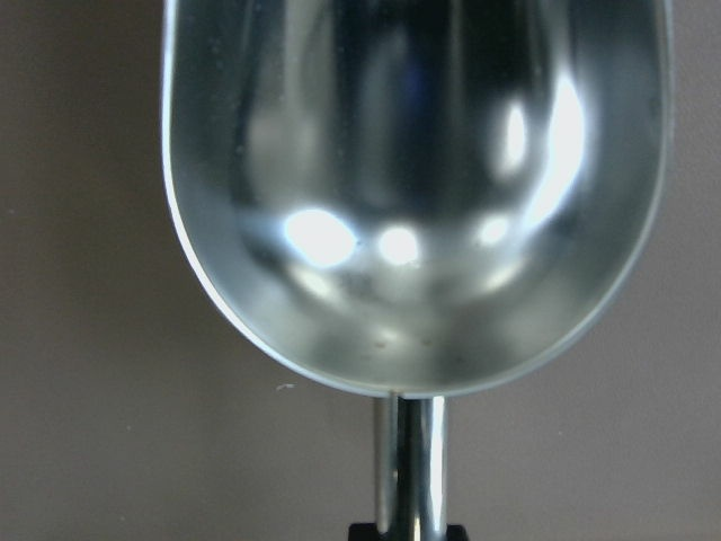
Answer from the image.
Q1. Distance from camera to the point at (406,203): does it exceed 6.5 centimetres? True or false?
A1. true

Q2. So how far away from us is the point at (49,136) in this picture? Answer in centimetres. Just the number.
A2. 13.9

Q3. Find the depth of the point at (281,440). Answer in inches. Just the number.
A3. 7.1

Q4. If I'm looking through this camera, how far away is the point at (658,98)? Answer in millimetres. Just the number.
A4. 119

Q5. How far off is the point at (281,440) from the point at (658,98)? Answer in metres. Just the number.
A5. 0.151

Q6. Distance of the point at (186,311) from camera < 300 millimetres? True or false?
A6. true

